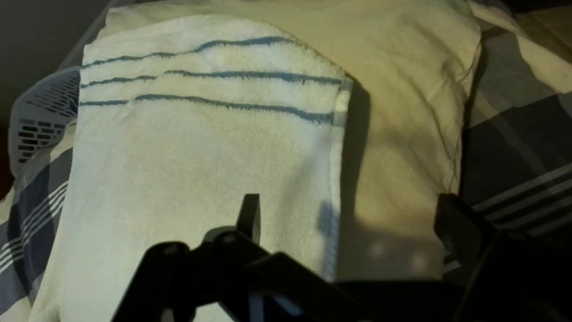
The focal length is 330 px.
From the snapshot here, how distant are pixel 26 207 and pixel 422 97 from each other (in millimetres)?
615

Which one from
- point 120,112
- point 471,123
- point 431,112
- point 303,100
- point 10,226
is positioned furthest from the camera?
point 10,226

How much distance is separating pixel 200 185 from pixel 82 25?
5.874ft

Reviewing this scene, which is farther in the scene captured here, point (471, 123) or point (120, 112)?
point (120, 112)

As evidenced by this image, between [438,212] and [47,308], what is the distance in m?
0.460

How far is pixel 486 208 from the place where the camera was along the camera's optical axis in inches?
10.14

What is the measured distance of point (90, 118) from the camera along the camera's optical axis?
37.1cm

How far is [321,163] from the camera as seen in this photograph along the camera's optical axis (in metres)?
0.211

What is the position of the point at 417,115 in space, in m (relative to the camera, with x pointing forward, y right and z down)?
(0.235, 0.092, -0.034)

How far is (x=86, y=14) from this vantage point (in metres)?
1.577

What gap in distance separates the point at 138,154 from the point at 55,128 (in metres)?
1.670

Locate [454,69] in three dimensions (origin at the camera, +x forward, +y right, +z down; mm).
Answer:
(249, 127, -72)

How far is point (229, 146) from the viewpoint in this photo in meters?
0.244

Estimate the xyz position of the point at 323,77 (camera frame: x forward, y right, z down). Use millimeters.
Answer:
(209, 22, -55)

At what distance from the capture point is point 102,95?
357 mm

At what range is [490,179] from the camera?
26.3 cm

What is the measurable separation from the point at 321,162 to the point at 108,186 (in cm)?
21.6

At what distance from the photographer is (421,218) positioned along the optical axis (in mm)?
223

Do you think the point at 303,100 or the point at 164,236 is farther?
the point at 164,236

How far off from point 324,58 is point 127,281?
0.803ft

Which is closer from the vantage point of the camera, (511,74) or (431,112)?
(431,112)

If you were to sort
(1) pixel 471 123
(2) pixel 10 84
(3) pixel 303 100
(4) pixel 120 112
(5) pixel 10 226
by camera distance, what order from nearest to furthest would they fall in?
(3) pixel 303 100 < (1) pixel 471 123 < (4) pixel 120 112 < (5) pixel 10 226 < (2) pixel 10 84

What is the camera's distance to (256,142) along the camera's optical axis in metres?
0.236
